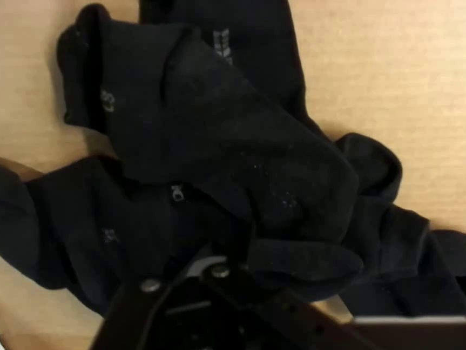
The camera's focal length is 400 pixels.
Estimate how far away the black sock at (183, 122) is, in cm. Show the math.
Physical span ~ 17.0 cm
Edge pixels: (69, 27), (326, 241)
Span in pixels = sqrt((326 - 69)**2 + (241 - 27)**2) = 334 px
Depth = focal length * physical span / span in pixels = 400 * 17.0 / 334 = 20.4 cm
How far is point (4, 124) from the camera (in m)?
0.24
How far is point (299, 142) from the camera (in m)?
0.20
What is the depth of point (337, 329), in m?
0.08
